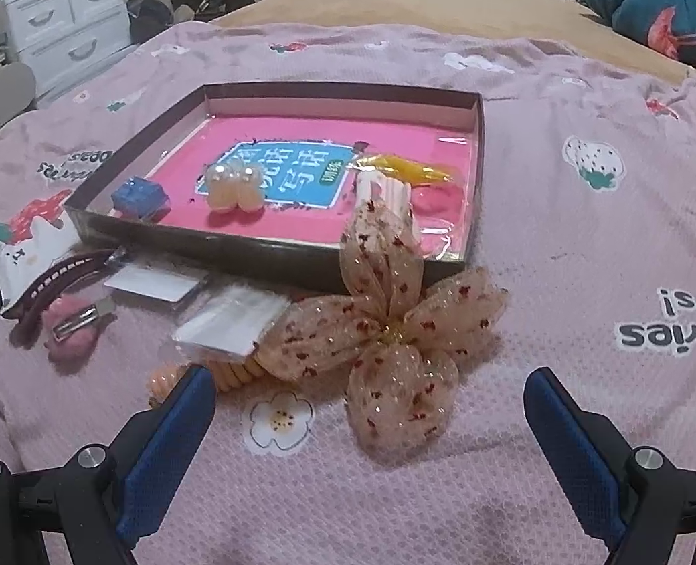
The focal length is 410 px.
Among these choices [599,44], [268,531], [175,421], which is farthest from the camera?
[599,44]

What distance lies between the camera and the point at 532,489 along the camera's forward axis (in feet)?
0.460

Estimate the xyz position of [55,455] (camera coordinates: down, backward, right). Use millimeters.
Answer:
(93, -163, -155)

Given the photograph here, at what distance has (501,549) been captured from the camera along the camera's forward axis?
126 mm

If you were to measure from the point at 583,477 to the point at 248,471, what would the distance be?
0.139m

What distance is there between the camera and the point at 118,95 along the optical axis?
0.515 m

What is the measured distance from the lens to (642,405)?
0.153 metres

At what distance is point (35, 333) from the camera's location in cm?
22.3

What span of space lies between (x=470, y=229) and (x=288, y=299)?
0.107 meters

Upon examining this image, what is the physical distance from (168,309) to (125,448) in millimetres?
169

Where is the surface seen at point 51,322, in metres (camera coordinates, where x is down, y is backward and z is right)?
(0.026, -0.198, -0.178)

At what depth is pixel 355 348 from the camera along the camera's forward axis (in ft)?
0.591

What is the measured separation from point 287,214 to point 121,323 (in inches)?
5.44

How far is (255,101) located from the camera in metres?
0.403

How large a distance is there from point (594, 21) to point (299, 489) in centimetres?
138.7

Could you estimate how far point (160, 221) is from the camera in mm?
299

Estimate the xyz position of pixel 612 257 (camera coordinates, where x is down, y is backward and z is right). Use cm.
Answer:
(-1.4, -22.5, 16.9)

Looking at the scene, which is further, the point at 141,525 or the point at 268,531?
the point at 268,531

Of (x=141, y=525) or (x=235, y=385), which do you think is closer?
(x=141, y=525)

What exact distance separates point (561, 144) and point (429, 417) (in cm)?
28.1

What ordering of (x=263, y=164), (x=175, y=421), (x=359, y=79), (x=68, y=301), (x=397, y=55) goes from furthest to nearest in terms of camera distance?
(x=397, y=55)
(x=359, y=79)
(x=263, y=164)
(x=68, y=301)
(x=175, y=421)

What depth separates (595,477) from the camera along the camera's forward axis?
0.218 ft

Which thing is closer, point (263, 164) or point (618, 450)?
point (618, 450)
